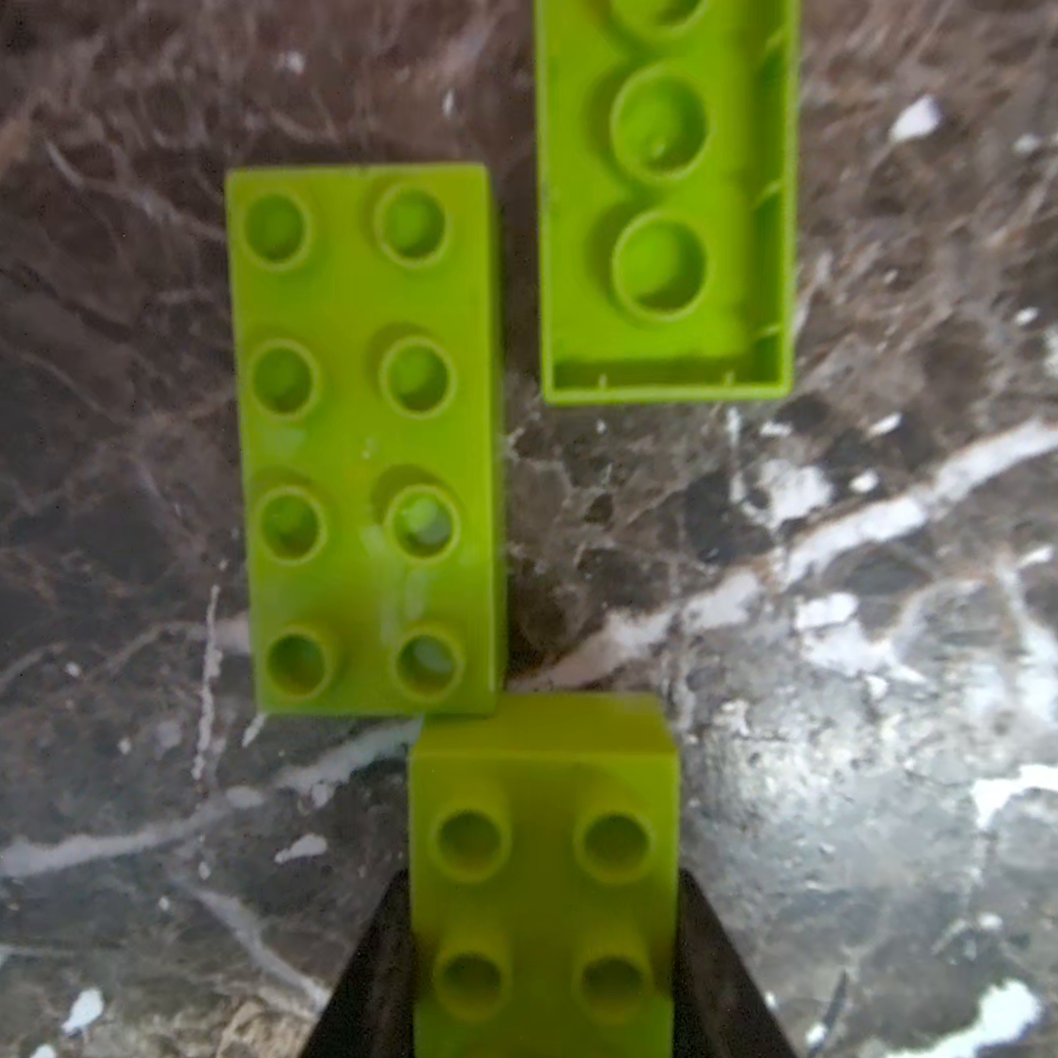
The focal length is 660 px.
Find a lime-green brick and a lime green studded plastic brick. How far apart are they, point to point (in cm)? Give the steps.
Lime-green brick: pixel (662, 41), depth ~ 8.4 cm
Lime green studded plastic brick: pixel (361, 253), depth ~ 7.9 cm
Offset in the image plane ~ 4.6 cm
Depth offset = 8.4 - 7.9 = 0.5 cm
Straight-line distance = sqrt(offset in the image plane**2 + depth offset**2) = sqrt(4.6**2 + 0.5**2) = 4.6 cm
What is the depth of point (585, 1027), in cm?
7.7
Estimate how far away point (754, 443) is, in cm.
9.9
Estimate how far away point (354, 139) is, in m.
0.096
